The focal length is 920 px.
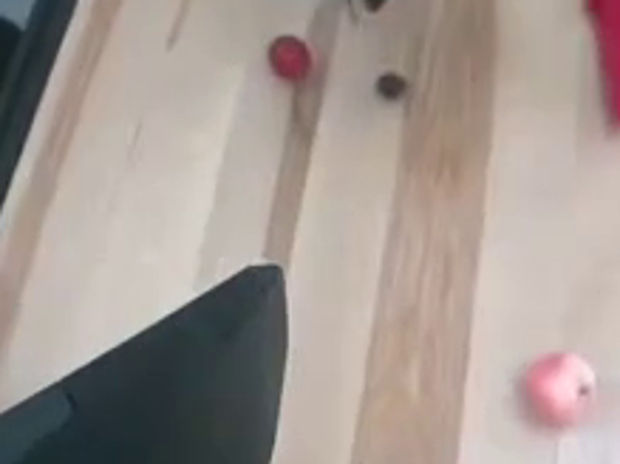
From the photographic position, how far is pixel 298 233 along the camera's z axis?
459 millimetres

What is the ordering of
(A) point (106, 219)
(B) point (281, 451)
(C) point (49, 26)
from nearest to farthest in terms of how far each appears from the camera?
1. (B) point (281, 451)
2. (A) point (106, 219)
3. (C) point (49, 26)

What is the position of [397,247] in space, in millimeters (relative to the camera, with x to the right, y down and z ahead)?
(44, 7, 453)

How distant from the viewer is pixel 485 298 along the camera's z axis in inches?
17.36

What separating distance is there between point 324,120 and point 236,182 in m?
0.056

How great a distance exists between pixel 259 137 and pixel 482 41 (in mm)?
133

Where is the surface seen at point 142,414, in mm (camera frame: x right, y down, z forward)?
(-12, 14, 74)

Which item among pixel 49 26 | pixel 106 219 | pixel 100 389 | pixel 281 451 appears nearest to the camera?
pixel 100 389

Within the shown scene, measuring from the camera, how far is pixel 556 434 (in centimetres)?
41.7

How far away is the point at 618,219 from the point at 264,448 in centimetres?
38.7

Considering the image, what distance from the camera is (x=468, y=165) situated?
1.531 ft

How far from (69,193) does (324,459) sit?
0.590ft

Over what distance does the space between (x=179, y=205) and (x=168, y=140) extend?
37 mm

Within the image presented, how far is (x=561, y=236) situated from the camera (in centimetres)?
45.0

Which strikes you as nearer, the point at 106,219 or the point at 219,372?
the point at 219,372

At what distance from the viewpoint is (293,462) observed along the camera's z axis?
0.421m

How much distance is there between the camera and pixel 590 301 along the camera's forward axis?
43.8cm

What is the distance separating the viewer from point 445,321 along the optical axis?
17.26 inches

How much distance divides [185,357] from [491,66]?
0.431 metres

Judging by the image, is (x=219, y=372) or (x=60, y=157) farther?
(x=60, y=157)

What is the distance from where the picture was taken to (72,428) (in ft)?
0.233

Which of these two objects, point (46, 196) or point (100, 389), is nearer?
point (100, 389)

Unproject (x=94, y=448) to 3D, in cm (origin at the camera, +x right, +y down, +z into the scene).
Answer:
(-1.4, 1.5, 6.8)
